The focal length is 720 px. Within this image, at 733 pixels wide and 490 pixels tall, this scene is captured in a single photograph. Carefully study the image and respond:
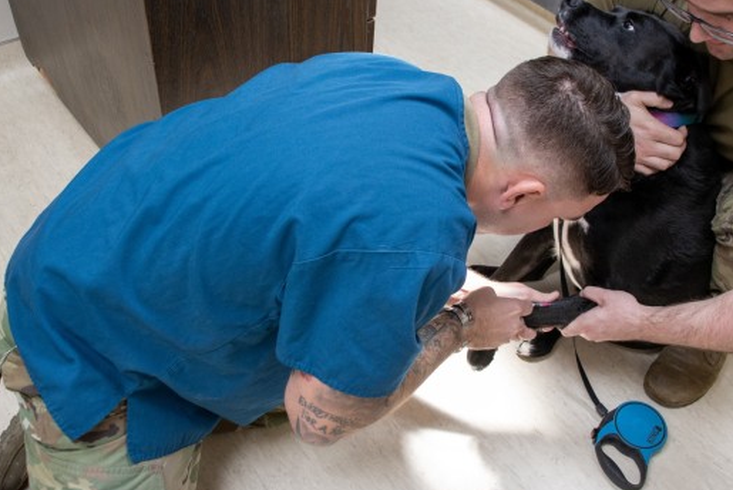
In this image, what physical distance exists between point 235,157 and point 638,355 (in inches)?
47.2

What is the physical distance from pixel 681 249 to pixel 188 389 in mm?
940

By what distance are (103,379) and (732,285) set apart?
1143 millimetres

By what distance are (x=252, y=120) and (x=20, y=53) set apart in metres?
1.72

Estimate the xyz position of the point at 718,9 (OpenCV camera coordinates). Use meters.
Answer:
(0.55, -0.37, 1.09)

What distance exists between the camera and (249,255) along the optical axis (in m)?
0.86

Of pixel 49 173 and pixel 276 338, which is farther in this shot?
pixel 49 173

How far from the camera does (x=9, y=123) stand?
83.1 inches

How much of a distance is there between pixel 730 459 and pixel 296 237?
1185mm

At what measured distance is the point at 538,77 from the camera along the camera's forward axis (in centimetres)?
93

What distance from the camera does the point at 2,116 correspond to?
7.01ft

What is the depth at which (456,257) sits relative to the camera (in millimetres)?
869

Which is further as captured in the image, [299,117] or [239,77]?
[239,77]

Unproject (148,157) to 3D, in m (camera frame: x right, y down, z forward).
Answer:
(-0.28, -0.11, 0.94)

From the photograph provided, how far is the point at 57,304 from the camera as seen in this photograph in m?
0.96

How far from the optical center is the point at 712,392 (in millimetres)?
1616

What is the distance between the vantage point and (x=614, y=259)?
56.2 inches

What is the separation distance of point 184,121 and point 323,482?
790 millimetres

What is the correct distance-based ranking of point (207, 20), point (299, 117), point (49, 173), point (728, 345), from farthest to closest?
point (49, 173) > point (207, 20) > point (728, 345) > point (299, 117)

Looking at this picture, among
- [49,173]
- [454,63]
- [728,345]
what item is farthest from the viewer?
[454,63]

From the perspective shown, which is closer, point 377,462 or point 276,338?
point 276,338

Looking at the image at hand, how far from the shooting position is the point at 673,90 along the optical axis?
1243 mm

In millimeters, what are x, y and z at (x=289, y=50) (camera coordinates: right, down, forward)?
(-192, -485, 1793)
